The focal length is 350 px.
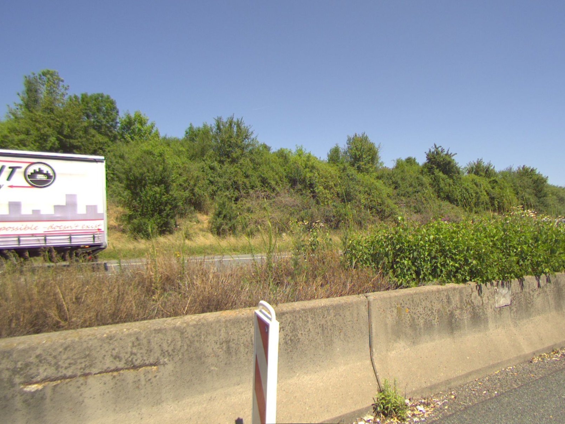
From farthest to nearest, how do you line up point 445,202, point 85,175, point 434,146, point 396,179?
point 434,146
point 445,202
point 396,179
point 85,175

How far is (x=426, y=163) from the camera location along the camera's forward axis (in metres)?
41.5

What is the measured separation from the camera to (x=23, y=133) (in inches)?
928

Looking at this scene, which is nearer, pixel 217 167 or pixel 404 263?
pixel 404 263

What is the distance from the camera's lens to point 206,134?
30.6m

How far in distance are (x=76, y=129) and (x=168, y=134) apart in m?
10.9

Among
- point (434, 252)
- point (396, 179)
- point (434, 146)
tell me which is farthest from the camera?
point (434, 146)

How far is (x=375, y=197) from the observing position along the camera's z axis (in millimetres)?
32392

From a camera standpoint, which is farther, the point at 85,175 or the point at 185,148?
the point at 185,148

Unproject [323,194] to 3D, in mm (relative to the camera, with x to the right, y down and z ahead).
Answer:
(3662, -1460, 30629)

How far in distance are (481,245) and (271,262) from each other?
2454mm

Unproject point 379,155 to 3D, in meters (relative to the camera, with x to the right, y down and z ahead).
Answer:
(11.12, -6.23, 39.29)

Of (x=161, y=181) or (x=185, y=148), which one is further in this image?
(x=185, y=148)

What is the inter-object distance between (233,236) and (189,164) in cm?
866

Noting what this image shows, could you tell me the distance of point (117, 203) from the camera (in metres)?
12.5

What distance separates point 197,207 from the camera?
88.6 ft

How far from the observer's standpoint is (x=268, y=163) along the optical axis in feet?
101

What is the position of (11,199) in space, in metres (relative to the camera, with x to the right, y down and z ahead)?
(-8.23, -0.37, 11.20)

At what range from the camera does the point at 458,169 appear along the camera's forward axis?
137 ft

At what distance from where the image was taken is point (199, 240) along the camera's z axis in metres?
20.6

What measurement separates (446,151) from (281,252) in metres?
42.9

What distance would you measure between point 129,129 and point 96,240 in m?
24.3

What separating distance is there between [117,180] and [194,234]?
11945 millimetres
